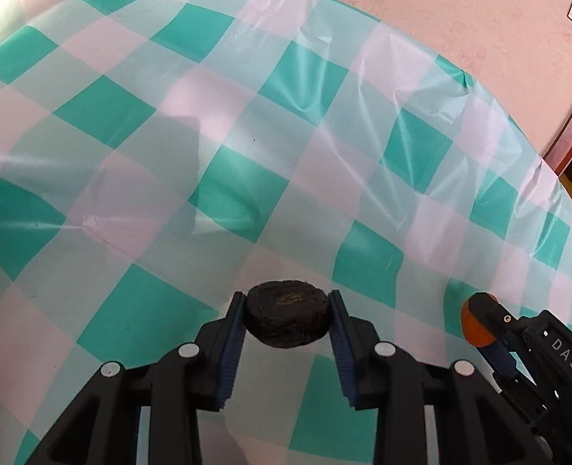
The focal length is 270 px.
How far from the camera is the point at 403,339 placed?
6.62 inches

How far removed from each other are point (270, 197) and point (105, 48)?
0.19 meters

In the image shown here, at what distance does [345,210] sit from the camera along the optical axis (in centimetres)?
20.4

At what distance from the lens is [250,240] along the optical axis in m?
0.18

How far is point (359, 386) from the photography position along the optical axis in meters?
0.06

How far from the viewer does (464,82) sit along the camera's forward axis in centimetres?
17.0

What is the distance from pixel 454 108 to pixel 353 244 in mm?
150

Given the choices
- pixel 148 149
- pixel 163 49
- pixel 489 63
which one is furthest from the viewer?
pixel 489 63

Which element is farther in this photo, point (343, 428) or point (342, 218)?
point (342, 218)

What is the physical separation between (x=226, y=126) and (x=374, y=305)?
0.552 feet

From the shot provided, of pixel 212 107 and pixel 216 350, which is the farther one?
pixel 212 107

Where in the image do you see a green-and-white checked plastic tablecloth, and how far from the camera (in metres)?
(211, 129), 0.181 metres

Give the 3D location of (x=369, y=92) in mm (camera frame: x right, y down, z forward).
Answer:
(67, -113, 190)

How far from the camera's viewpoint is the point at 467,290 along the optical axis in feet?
0.70

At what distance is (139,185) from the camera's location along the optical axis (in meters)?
0.14

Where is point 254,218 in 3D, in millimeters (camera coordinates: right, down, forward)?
(-22, -10, 188)

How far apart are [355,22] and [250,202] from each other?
0.571 ft

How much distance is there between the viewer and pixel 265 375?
12.3 cm
